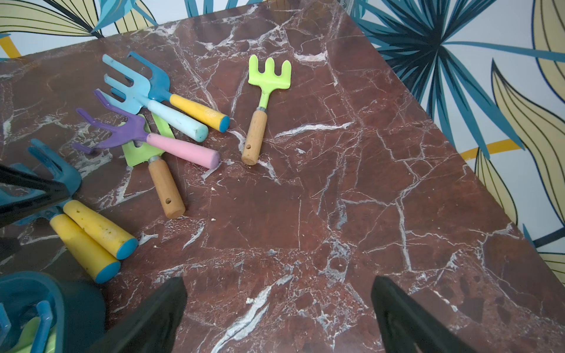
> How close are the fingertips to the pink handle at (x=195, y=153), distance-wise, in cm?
It measures 22.5 centimetres.
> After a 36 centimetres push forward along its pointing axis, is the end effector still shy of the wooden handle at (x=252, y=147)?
no
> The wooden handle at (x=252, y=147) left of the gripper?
yes
